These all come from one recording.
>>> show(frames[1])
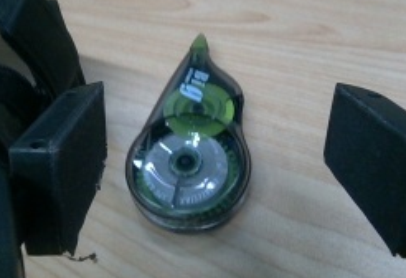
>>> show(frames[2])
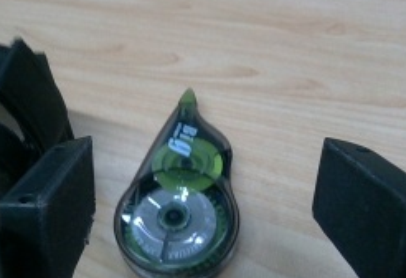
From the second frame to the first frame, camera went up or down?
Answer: Down
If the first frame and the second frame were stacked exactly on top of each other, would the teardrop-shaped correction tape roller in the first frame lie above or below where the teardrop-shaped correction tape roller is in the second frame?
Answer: Above
